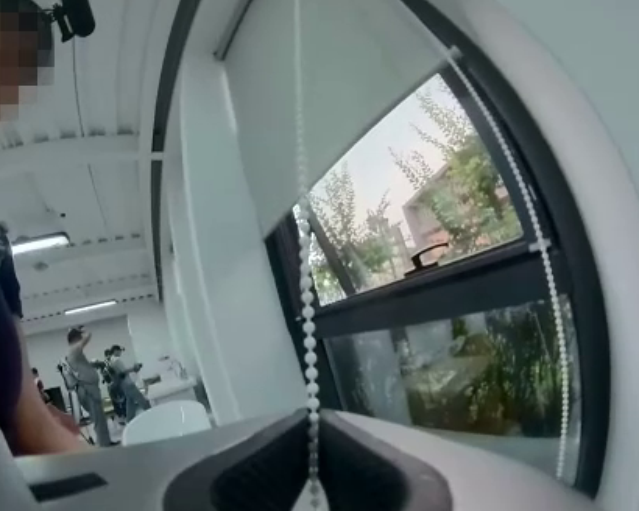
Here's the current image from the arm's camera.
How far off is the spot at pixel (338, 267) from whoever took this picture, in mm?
Approx. 915 millimeters.
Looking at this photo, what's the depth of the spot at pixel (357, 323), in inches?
Approx. 23 inches.
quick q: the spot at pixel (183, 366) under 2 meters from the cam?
Nope.
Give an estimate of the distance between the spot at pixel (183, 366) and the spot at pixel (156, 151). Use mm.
Approx. 2323 millimeters.
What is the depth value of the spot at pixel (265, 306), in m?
Approx. 0.75 meters.
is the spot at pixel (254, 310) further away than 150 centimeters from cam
Nope.
